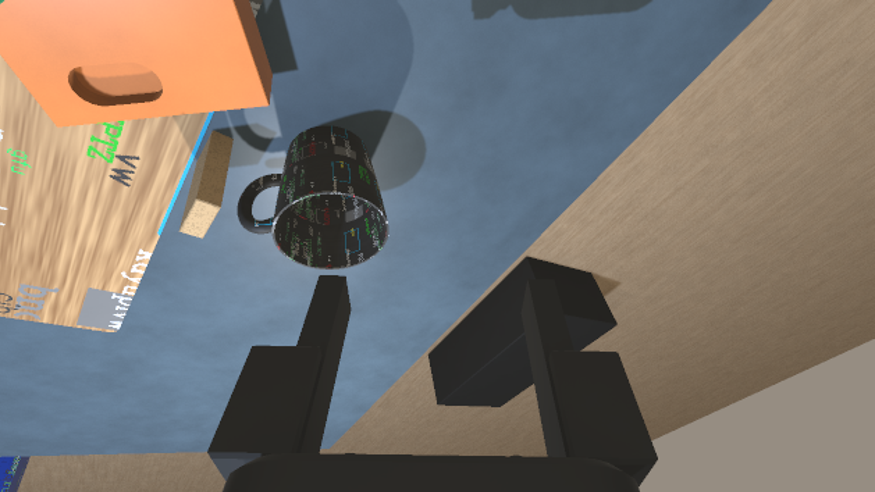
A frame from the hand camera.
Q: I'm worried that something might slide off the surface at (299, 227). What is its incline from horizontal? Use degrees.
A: 85 deg
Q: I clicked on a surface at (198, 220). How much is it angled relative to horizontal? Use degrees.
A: 0 deg
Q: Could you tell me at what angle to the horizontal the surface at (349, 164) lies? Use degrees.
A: 85 deg
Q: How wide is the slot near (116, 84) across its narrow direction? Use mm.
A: 24 mm
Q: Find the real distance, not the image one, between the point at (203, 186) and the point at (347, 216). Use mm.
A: 114 mm
